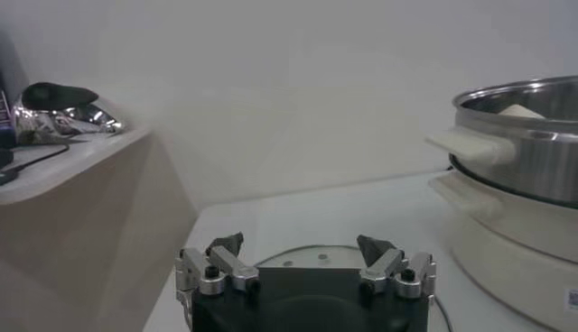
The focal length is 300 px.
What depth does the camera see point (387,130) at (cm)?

66.2

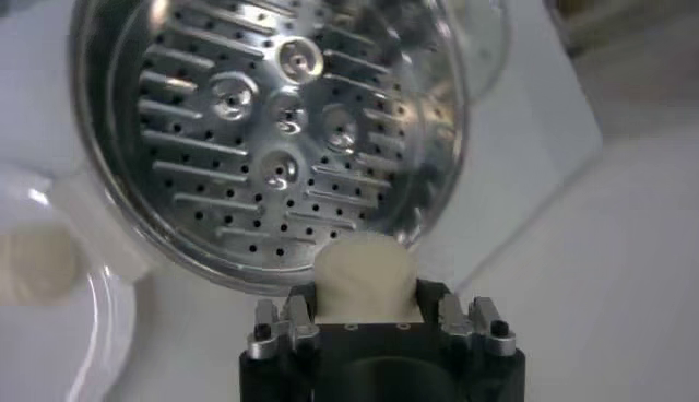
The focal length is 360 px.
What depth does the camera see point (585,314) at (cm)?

42.1

